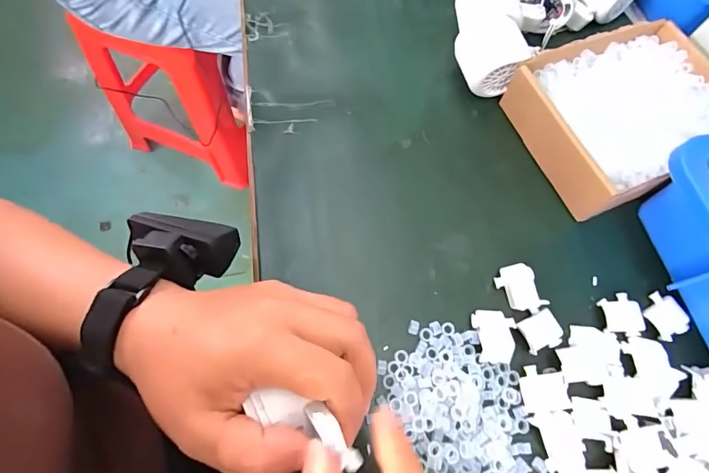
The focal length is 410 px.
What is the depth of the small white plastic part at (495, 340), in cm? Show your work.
Opposite edges: (493, 310), (493, 364)
Physical span ≈ 3.7 cm
Span in the image = 364 - 310 = 54 px
Distance from the camera = focal length · physical span / span in the image = 410 · 3.7 / 54 = 28.1 cm
